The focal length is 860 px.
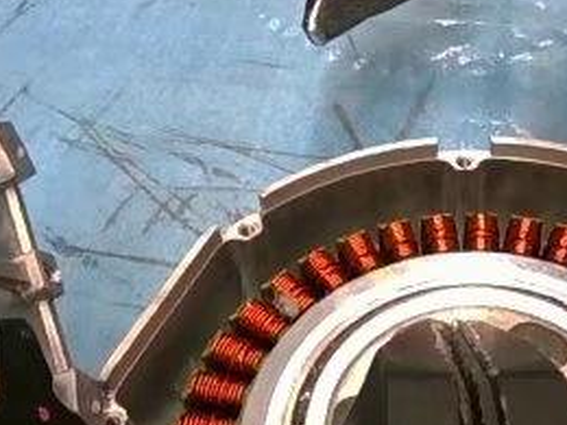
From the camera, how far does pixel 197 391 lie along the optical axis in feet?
0.368

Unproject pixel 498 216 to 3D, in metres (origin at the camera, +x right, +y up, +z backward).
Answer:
(0.032, -0.001, -0.126)

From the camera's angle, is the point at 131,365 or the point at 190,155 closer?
the point at 131,365

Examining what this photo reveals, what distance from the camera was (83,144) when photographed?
190 millimetres

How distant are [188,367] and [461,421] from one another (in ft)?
0.176

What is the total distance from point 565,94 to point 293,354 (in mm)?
103

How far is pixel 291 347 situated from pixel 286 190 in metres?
0.024

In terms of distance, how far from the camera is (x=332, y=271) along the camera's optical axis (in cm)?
12.3

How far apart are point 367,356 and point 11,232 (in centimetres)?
4.6

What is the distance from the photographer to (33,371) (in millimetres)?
96

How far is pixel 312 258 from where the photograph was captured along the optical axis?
0.408ft

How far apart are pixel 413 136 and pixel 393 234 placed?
0.059 m

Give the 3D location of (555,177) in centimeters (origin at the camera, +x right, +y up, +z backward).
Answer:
(3.9, 0.5, -12.2)

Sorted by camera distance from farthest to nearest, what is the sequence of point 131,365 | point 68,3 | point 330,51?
point 68,3 → point 330,51 → point 131,365

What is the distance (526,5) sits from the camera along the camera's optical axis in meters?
0.208

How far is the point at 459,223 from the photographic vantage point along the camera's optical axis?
12.8 cm

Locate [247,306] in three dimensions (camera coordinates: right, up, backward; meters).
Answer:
(-0.005, -0.013, -0.122)

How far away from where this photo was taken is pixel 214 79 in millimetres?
201

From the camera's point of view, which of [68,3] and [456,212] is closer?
[456,212]

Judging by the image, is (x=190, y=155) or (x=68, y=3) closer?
(x=190, y=155)

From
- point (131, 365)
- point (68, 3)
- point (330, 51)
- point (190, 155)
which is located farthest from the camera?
point (68, 3)

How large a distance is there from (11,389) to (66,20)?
152 mm

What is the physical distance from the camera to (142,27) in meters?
0.220
